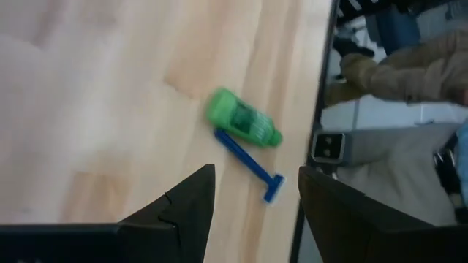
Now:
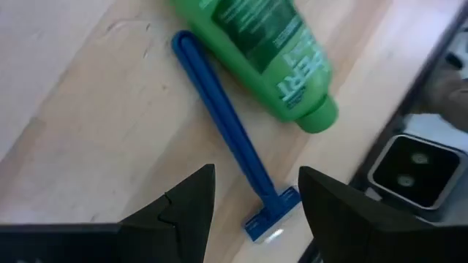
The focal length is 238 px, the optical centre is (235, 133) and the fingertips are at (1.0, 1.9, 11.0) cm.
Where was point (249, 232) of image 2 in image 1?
[266, 200]
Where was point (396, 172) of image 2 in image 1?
[322, 149]
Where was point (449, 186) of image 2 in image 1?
[342, 148]
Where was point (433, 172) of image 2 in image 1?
[334, 144]
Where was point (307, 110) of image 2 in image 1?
[269, 138]
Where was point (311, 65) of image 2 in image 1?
[263, 122]
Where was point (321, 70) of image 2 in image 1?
[268, 122]
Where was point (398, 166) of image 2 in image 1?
[322, 146]
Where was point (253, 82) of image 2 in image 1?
[247, 137]
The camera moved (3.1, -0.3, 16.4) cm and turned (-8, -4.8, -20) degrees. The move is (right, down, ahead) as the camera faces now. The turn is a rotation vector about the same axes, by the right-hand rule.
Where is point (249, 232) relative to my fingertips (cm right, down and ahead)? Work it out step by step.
Match in image 1: (266, 200)
Lens distortion: small
With the camera's turn undone = (266, 200) rotated by (8, 4.8, 20) degrees = (266, 176)
Shift in y = 176 − 232 = -56 px
Pixels from centre = 176 − 133 = 43 px
Depth = (focal length × move down − pixels from centre × move ahead) ÷ shift = (238 × (-0.3) − 43 × 16.4) ÷ (-56) = (-71.4 − 705.2) ÷ (-56) = -776.6 ÷ (-56) = 13.9 cm
Right of the camera = (x − centre x) × depth ÷ focal length = (249 − 235) × 13.9 ÷ 238 = 0.8 cm
Down from the camera = (y − centre y) × depth ÷ focal length = (232 − 133) × 13.9 ÷ 238 = 5.8 cm
Offset = (right, down, depth) − fingertips = (0.8, 5.8, 13.9) − (1.0, 1.9, 11.0) = (-0.2, 3.9, 2.9) cm
If I closed now, would that point be between the fingertips? no
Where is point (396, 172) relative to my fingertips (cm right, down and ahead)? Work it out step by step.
Match in image 1: (322, 149)
Lens distortion: small
With the camera's turn undone = (322, 149) rotated by (8, 4.8, 20) degrees = (339, 149)
Shift in x = 339 − 396 = -57 px
Pixels from centre = 339 − 235 = 104 px
Depth = (focal length × move right − pixels from centre × move ahead) ÷ shift = (238 × 3.1 − 104 × 16.4) ÷ (-57) = (737.8 − 1705.6) ÷ (-57) = -967.8 ÷ (-57) = 17.0 cm
Right of the camera ≈ 11.6 cm
Down from the camera ≈ 2.9 cm
Offset = (right, down, depth) − fingertips = (11.6, 2.9, 17.0) − (1.0, 1.9, 11.0) = (10.6, 1.0, 6.0) cm
If I closed now, would that point be between the fingertips? no
